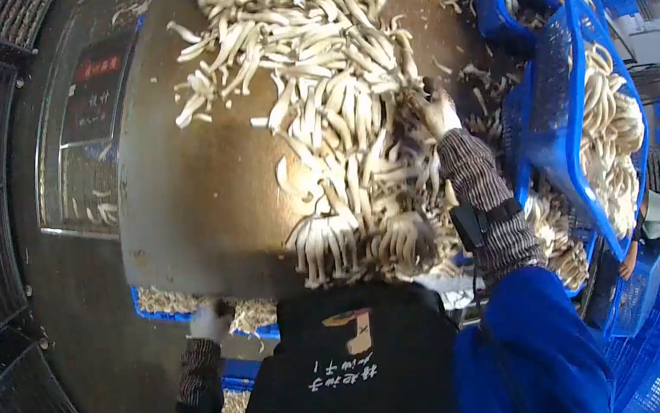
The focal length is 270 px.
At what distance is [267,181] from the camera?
0.53 metres

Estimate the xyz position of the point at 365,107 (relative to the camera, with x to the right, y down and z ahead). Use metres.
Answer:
(0.071, -0.199, 0.508)

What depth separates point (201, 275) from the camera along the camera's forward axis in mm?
534

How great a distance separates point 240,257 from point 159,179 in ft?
0.82

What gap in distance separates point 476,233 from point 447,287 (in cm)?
72.6

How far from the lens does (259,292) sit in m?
0.56

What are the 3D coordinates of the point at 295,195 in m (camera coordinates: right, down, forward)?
(-0.070, -0.023, 0.540)

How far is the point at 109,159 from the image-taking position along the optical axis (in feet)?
2.23

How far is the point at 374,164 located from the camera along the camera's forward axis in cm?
53.2

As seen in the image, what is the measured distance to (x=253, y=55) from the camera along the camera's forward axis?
472 millimetres

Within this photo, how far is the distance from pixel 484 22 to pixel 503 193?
59.1 centimetres

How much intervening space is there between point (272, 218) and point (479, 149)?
1.351ft

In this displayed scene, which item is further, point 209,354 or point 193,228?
point 193,228

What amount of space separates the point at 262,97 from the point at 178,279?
44.1 centimetres

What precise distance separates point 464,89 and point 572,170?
1.307 ft

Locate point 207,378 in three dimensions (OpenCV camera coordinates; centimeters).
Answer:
(-22.6, 30.8, 37.0)

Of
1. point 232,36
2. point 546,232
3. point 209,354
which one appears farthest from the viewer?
point 546,232

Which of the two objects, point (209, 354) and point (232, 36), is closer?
point (209, 354)

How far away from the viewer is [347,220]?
1.704 feet

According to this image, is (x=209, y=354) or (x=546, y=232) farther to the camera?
(x=546, y=232)

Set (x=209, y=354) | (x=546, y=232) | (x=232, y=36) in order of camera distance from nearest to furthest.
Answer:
(x=209, y=354) → (x=232, y=36) → (x=546, y=232)

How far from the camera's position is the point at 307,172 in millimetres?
536

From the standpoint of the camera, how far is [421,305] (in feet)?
1.53
